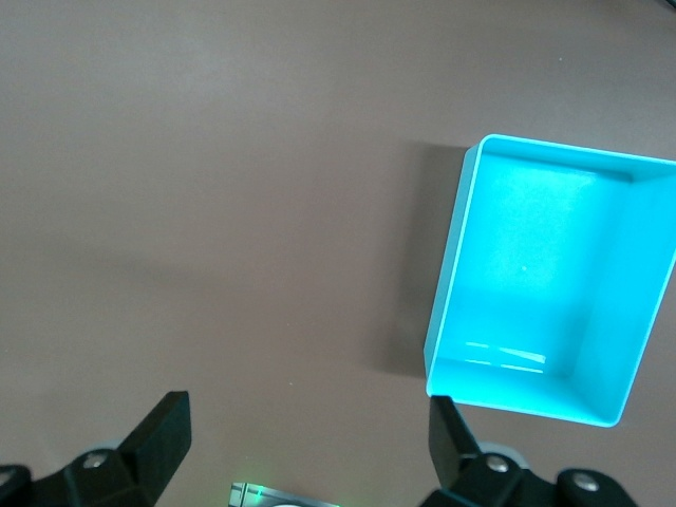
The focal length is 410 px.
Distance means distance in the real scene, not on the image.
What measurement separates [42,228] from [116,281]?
5.12 inches

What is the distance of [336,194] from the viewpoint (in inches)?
21.81

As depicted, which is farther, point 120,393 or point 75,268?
point 120,393

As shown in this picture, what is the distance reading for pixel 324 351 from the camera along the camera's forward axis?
1.985 ft

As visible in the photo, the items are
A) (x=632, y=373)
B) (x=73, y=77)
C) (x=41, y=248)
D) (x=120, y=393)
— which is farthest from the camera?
(x=120, y=393)

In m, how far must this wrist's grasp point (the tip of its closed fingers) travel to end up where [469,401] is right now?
0.391

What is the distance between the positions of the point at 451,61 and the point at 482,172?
14.4 cm

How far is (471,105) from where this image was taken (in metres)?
0.518

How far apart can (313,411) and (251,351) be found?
13.3 centimetres

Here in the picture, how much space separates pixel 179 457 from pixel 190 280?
483 millimetres

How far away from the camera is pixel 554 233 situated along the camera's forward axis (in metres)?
0.544

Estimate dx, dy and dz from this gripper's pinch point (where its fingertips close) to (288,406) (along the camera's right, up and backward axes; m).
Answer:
(-0.069, -0.173, -0.465)

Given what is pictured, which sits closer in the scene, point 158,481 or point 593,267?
point 158,481

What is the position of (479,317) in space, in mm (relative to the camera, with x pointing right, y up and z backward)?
(195, -88, -576)

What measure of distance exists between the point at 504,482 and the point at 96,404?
0.726 m

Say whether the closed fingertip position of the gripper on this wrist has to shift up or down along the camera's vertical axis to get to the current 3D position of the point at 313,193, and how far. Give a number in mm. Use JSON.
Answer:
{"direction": "up", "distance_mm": 143}

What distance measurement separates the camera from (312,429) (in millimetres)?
635

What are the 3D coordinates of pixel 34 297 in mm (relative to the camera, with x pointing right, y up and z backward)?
(-467, -64, -617)

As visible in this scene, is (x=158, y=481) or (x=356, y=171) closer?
(x=158, y=481)

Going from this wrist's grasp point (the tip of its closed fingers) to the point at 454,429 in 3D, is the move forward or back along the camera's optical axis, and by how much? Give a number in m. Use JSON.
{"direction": "back", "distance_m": 0.042}

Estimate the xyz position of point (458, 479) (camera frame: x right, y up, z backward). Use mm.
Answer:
(30, -57, -103)

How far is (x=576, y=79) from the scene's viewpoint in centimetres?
50.4

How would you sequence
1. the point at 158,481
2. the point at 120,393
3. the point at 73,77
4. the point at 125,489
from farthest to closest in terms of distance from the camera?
the point at 120,393 → the point at 73,77 → the point at 158,481 → the point at 125,489

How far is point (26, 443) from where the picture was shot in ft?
2.218

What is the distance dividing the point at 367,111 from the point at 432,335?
0.306 metres

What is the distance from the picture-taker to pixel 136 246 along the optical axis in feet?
1.929

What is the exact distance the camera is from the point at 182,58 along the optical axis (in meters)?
0.528
